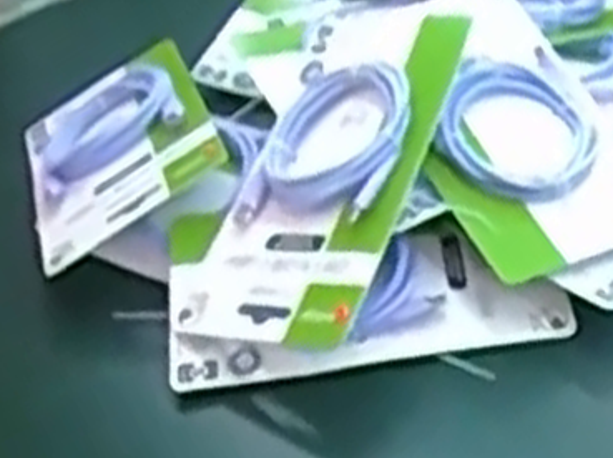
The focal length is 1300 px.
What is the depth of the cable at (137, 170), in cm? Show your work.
Opposite edges: (35, 229), (210, 112)
Real size ~ 11.1 cm
Size in pixels = sqrt((210 - 35)**2 + (229 - 112)**2) = 211 px
Depth = focal length * real size / size in pixels = 1300 * 11.1 / 211 = 68.4 cm
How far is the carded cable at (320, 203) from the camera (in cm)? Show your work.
Opposite edges: (430, 15), (290, 347)
Real size ~ 16.7 cm
Size in pixels = sqrt((430 - 290)**2 + (347 - 15)**2) = 360 px
Depth = focal length * real size / size in pixels = 1300 * 16.7 / 360 = 60.3 cm
